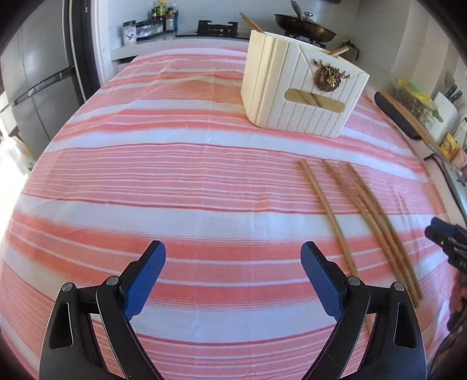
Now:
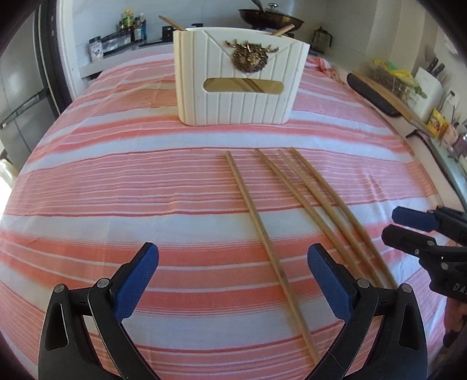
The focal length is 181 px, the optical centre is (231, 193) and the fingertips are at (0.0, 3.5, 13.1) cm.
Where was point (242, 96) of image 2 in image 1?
[312, 110]
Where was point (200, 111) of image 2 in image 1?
[274, 116]
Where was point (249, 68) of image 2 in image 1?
[325, 87]
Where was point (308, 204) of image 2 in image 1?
[364, 211]
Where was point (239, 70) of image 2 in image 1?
[317, 87]
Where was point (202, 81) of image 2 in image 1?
[284, 90]
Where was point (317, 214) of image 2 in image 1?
[369, 220]
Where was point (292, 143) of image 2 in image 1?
[345, 158]
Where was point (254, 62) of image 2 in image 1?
[330, 83]
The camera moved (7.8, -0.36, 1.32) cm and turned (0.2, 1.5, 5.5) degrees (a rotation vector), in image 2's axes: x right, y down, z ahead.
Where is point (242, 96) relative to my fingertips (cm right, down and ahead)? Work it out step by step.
In image 1: (312, 110)
Lens distortion: too large to triangulate
Depth by eye ≈ 19.4 cm
Right of the camera ≈ 1.3 cm
Down from the camera ≈ -11.6 cm
From the fingertips = (right, down, depth) − fingertips = (1.3, -11.6, 19.4) − (0.0, 3.5, 13.1) = (1.3, -15.1, 6.3) cm
Between the fingers? no
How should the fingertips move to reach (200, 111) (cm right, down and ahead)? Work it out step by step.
In image 1: (274, 116)
Lens distortion: too large to triangulate
Depth by eye ≈ 20.3 cm
Right of the camera ≈ -3.8 cm
Down from the camera ≈ -10.0 cm
From the fingertips = (right, down, depth) − fingertips = (-3.8, -10.0, 20.3) − (0.0, 3.5, 13.1) = (-3.8, -13.5, 7.2) cm
Between the fingers? no
